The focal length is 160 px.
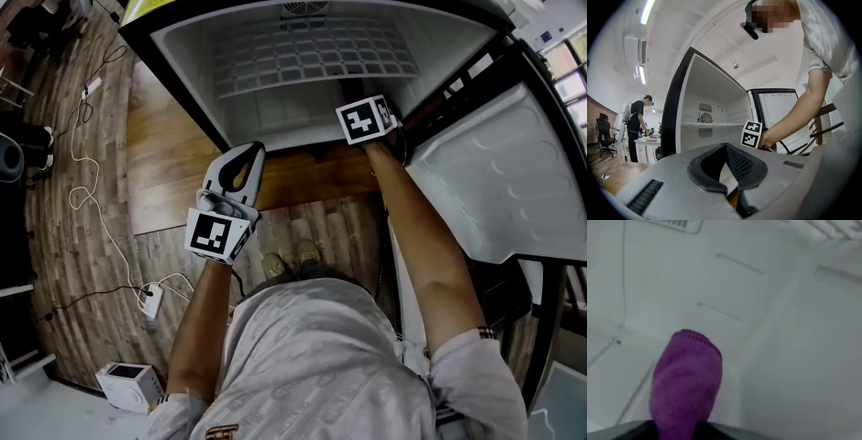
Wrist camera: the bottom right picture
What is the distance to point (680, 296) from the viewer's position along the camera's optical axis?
17.9 cm

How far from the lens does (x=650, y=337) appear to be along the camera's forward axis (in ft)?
0.633

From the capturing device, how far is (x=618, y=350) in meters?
0.158

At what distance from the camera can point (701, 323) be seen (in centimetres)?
19.4

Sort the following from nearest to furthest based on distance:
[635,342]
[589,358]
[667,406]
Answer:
[667,406] < [589,358] < [635,342]

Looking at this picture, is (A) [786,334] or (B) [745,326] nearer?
(A) [786,334]

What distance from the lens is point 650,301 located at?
0.179 metres

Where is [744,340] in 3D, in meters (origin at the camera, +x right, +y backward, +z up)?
(0.025, -0.204, -0.012)

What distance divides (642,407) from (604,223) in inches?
8.40

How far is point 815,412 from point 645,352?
17.8 cm

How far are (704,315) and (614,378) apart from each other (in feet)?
0.406

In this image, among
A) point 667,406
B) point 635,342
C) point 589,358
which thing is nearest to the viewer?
point 667,406

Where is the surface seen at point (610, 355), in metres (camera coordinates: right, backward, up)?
(-0.125, -0.149, -0.028)

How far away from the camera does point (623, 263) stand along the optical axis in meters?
0.158

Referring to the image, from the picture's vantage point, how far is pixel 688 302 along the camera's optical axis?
183mm

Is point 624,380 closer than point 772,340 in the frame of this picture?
Yes

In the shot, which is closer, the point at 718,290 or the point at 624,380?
the point at 624,380

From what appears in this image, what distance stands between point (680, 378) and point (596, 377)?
98 millimetres

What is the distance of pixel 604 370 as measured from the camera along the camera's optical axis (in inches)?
5.21

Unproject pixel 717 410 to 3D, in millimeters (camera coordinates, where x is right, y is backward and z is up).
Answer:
(-4, -165, -87)

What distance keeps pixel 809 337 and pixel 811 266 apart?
0.076 metres

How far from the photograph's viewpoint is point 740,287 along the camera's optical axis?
0.180 m

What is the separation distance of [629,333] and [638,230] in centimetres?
12.8
